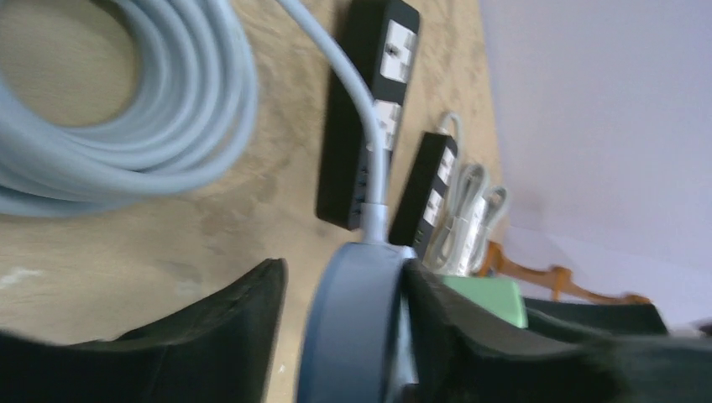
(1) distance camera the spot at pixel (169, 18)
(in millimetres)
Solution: Roughly 142 mm.
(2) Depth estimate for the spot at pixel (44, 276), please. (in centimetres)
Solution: It's 14.0 cm away.
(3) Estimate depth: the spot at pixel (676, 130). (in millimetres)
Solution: Approximately 504 mm.
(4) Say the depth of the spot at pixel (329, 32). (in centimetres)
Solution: It's about 24.4 cm away.
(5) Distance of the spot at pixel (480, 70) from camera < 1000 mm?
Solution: Yep
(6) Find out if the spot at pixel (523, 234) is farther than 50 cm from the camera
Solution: Yep
